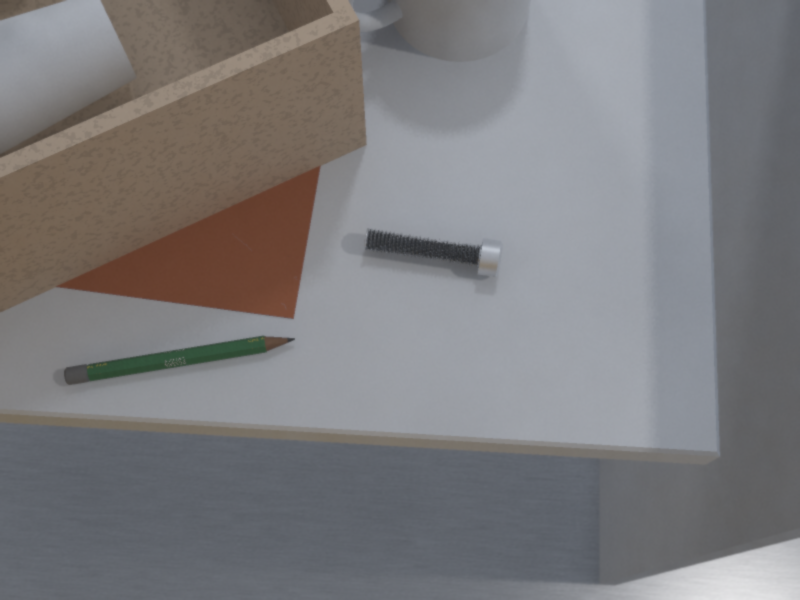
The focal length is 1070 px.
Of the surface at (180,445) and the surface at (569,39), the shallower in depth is the surface at (569,39).
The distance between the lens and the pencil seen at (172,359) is 52 cm.
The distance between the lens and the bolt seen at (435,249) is 54 cm.
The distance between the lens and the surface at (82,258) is 53 cm.
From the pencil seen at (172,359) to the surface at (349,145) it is 14 cm.
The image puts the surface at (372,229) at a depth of 54 cm.
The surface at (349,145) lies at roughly 56 cm from the camera.
